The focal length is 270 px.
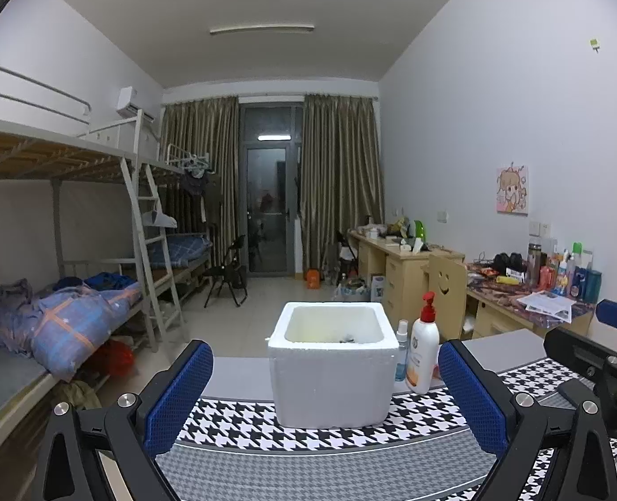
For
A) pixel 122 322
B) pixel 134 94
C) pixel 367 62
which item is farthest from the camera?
pixel 367 62

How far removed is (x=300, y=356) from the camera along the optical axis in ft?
1.126

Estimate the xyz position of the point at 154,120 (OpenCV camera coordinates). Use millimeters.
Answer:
(-2244, -1878, 3171)

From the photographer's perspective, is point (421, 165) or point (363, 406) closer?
point (363, 406)

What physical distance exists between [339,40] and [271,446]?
363.8 centimetres

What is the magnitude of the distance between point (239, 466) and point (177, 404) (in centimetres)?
32.7

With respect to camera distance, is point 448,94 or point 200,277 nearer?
point 448,94

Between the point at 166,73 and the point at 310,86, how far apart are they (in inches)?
86.11

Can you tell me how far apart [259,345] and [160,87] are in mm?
4049

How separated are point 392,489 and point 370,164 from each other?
3.992 m

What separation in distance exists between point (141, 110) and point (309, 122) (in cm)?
258.9

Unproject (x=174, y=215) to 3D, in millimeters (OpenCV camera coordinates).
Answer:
(-1993, -532, 3707)

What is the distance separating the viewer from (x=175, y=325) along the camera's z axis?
2.327 metres

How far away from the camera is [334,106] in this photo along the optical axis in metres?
3.651

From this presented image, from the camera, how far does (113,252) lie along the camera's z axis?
2.576 metres

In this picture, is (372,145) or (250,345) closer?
(250,345)

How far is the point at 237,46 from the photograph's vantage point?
263.0cm

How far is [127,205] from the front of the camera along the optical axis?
2.908 meters

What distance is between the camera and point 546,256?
1012 mm

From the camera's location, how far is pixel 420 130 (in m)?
2.551

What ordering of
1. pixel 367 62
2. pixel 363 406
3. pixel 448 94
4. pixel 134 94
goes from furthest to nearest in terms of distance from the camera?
pixel 367 62, pixel 134 94, pixel 448 94, pixel 363 406

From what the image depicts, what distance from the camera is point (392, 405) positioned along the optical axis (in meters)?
0.414

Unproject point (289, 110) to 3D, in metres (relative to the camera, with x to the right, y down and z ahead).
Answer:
(-0.311, -2.138, 3.794)
